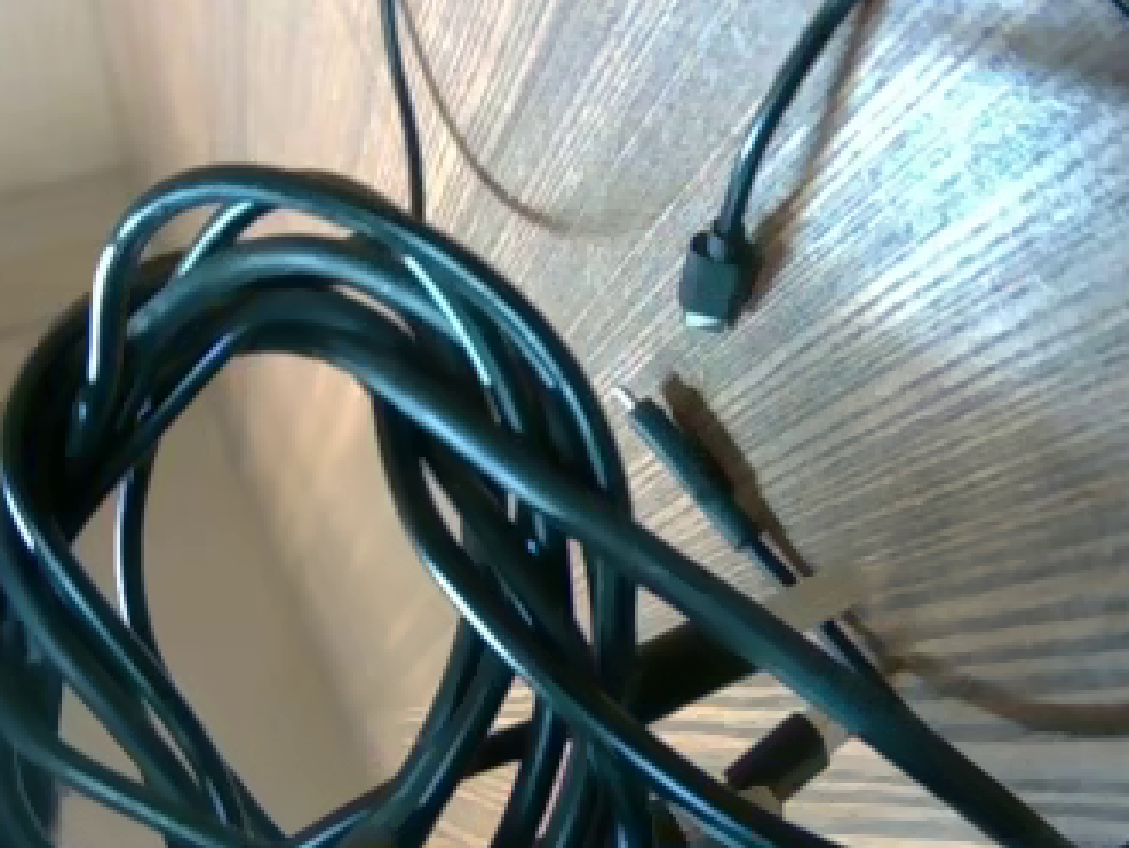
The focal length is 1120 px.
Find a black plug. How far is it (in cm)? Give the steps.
Position in the image: (718, 252)
Edge pixels: (705, 328), (729, 235)
Span in pixels = √((729 - 705)² + (328 - 235)²) = 96 px
True span ≈ 1.7 cm
Depth = focal length × true span / span in pixels = 1120 × 1.7 / 96 = 19.8 cm
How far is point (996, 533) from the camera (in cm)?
15.4
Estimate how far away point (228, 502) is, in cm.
86.0
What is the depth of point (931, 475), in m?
0.162
